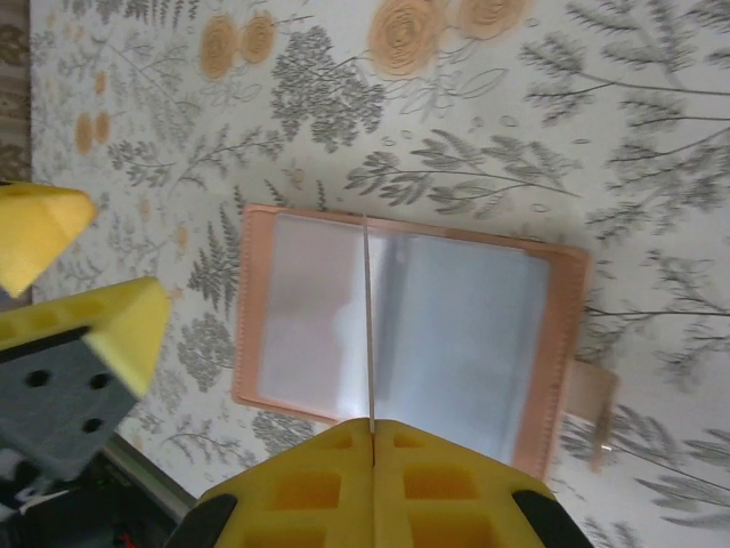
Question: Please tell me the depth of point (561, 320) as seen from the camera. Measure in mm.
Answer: 161mm

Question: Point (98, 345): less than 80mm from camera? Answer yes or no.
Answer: no

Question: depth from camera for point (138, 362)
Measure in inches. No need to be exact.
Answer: 6in

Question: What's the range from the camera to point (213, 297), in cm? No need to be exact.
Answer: 30cm

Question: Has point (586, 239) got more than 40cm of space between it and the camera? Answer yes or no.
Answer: no

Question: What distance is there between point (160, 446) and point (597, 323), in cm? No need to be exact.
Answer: 35cm

